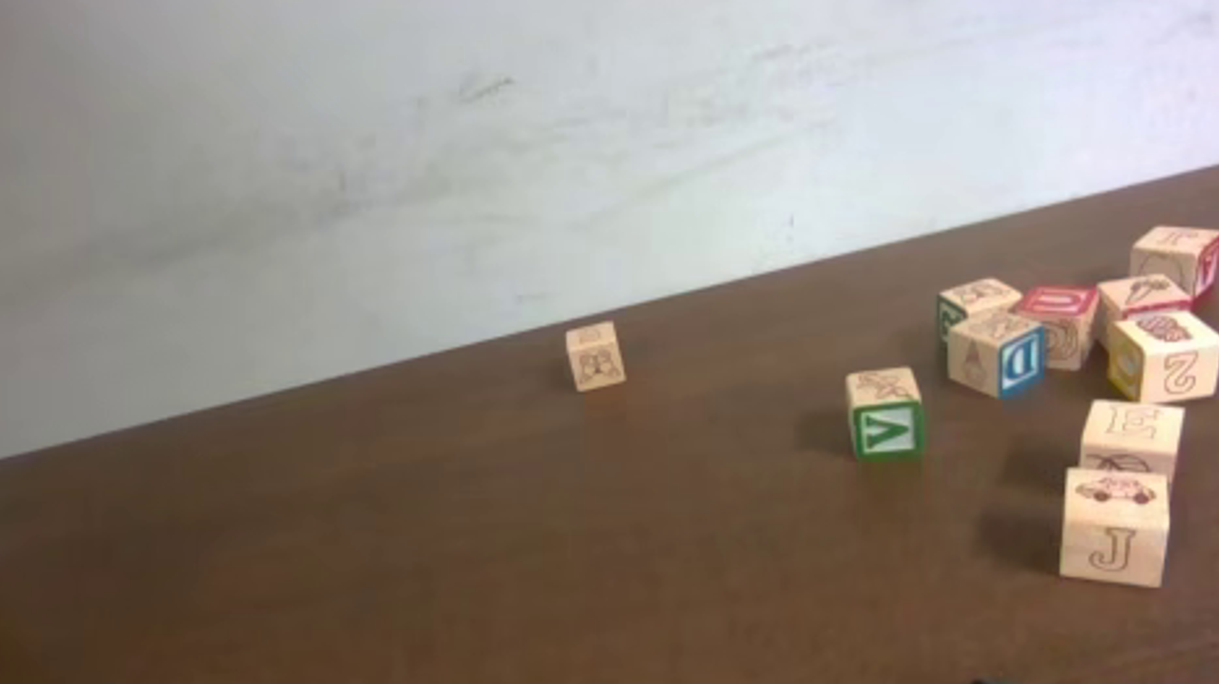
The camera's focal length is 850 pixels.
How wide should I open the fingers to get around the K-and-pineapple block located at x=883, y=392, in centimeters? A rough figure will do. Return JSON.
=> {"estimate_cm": 3}
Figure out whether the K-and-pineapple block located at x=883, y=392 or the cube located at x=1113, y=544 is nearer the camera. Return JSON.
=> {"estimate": "cube"}
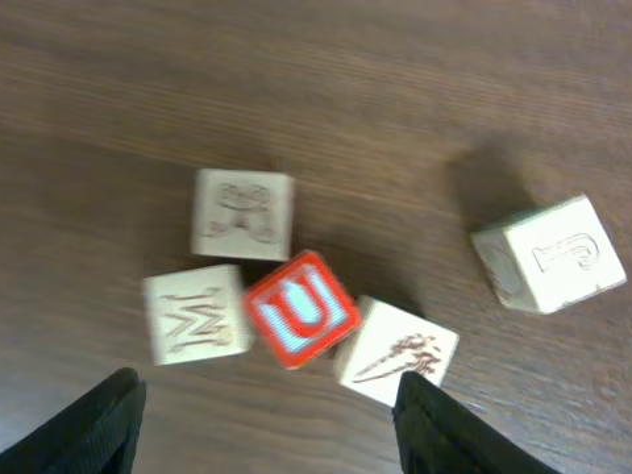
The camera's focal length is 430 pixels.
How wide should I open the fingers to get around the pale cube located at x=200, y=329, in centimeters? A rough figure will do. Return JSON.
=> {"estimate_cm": 3}
